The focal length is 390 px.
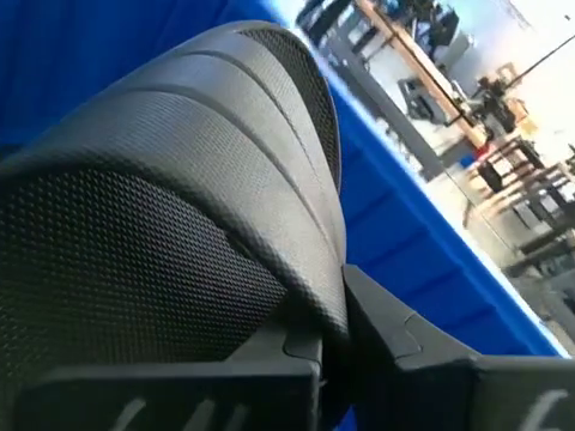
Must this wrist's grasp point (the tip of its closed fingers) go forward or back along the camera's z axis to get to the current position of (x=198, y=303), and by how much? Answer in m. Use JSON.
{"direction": "forward", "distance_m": 0.033}

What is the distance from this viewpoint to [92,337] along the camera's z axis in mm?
125

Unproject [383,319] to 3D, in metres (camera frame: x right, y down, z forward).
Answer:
(0.018, 0.019, 0.072)

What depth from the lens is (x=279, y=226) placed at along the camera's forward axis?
7.6 centimetres

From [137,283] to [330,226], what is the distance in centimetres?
7.2

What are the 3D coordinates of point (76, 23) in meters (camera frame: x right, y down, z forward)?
(-0.145, -0.132, 0.269)

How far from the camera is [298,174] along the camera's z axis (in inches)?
3.63

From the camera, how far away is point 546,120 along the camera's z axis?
3.29 metres

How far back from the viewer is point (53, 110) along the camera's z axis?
31.0cm

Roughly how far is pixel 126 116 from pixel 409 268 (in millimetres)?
278

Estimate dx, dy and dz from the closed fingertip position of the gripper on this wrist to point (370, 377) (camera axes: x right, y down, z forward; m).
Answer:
(0.002, 0.010, -0.040)

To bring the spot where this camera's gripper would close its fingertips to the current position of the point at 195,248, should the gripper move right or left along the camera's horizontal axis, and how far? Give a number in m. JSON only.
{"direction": "left", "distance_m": 0.046}

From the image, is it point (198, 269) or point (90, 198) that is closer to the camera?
point (90, 198)

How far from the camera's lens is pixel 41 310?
11.5 cm

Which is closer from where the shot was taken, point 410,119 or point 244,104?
point 244,104

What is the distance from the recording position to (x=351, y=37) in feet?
8.45

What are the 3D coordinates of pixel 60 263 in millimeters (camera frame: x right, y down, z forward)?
(-67, 14, 116)

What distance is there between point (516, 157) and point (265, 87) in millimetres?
3677

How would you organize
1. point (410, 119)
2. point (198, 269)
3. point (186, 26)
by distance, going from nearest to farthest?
point (198, 269) < point (186, 26) < point (410, 119)

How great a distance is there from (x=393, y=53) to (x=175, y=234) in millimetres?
2762

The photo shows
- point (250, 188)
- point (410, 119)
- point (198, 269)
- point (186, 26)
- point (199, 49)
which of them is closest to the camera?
point (250, 188)

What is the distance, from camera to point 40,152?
6.9 cm

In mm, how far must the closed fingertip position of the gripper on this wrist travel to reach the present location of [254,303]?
50

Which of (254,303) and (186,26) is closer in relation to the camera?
(254,303)

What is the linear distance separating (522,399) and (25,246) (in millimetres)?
117

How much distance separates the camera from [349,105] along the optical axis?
0.27 m

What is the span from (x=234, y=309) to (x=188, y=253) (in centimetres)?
2.8
